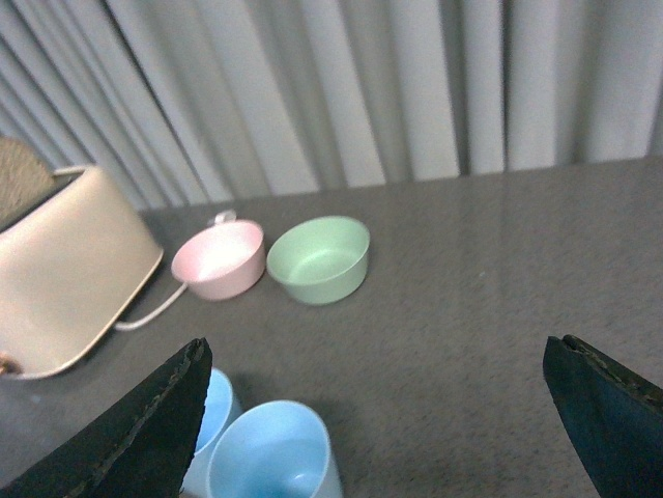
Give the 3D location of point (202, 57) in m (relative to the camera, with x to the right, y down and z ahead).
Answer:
(-0.178, -0.270, 0.564)

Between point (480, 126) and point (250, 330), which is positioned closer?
point (250, 330)

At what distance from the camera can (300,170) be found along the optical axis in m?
0.649

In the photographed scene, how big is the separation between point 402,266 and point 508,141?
9.86 inches

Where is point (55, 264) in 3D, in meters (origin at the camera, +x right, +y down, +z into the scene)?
(-0.295, 0.011, 0.436)

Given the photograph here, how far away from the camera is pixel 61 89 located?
626 millimetres

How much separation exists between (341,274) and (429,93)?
27.8cm

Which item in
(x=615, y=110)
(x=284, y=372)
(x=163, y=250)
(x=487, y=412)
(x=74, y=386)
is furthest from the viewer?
(x=163, y=250)

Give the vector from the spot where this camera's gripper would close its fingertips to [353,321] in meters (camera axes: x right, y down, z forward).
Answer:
(0.014, 0.046, 0.321)

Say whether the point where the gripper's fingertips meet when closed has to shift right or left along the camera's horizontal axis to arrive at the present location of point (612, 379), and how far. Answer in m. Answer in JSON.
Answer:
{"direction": "right", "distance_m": 0.047}

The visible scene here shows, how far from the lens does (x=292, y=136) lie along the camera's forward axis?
1.999 ft

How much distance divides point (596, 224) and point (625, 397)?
0.450m

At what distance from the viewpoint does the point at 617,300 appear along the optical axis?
368 millimetres

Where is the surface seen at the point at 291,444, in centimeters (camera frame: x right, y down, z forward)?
(-2.9, 13.5, 29.2)

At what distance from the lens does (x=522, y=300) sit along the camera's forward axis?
1.289 ft

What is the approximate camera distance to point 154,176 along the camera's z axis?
2.330ft

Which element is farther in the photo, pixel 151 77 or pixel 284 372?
pixel 151 77

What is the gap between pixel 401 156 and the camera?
0.622 metres

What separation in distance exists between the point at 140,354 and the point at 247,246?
0.594 feet

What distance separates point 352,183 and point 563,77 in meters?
0.308

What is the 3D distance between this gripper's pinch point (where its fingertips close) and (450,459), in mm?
244

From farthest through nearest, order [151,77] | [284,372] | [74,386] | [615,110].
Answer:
1. [151,77]
2. [615,110]
3. [74,386]
4. [284,372]

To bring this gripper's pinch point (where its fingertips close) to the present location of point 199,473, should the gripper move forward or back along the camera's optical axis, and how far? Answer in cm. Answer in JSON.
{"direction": "forward", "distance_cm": 18.9}

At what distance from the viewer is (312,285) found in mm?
415

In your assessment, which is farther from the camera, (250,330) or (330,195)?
(330,195)

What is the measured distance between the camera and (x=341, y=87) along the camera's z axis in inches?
21.35

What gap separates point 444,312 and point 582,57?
14.42 inches
